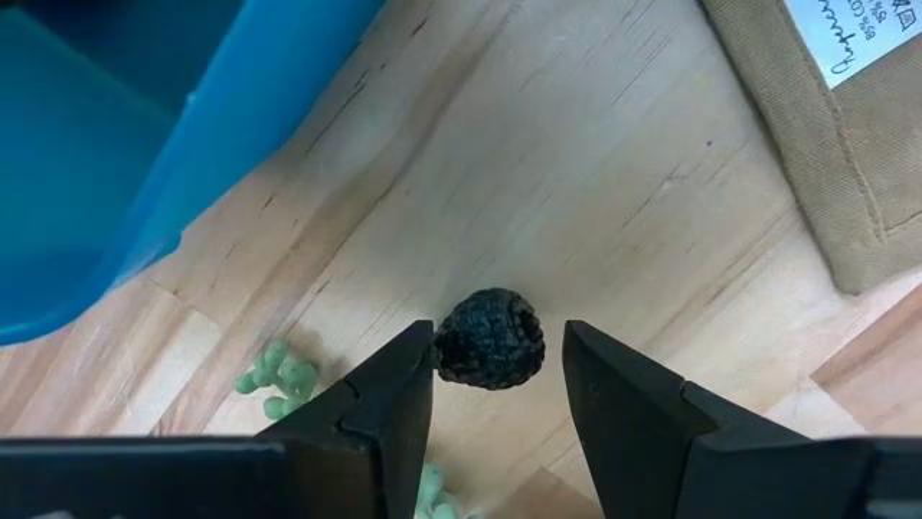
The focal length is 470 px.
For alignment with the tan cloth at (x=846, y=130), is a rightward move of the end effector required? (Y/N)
Y

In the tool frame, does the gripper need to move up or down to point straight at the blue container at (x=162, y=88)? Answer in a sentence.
In the tool frame, pointing straight at the blue container at (x=162, y=88) requires the gripper to move up.

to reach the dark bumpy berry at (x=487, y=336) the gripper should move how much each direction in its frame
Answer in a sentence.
Expressed in the hand's own frame, the displacement to the dark bumpy berry at (x=487, y=336) is 0.5 centimetres left, 0.4 centimetres up and 0.3 centimetres back.

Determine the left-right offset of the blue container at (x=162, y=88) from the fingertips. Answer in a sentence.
The side-to-side move that centers the gripper on the blue container at (x=162, y=88) is 7.5 centimetres left.

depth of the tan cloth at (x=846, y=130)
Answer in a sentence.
The distance between the lens and the tan cloth at (x=846, y=130) is 10.6 centimetres.

